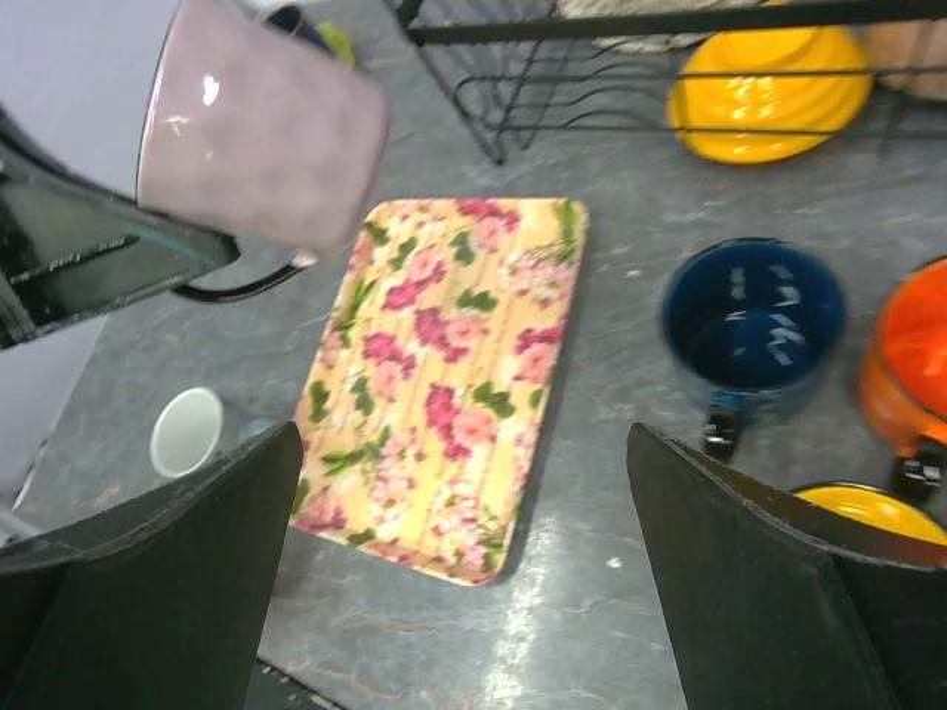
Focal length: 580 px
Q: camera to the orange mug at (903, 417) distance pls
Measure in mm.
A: about 269 millimeters
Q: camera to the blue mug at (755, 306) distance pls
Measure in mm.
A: about 351 millimeters
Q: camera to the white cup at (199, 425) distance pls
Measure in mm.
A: about 453 millimeters
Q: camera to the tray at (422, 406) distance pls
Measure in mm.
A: about 451 millimeters
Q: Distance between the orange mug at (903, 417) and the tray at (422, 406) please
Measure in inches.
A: about 11.9 inches
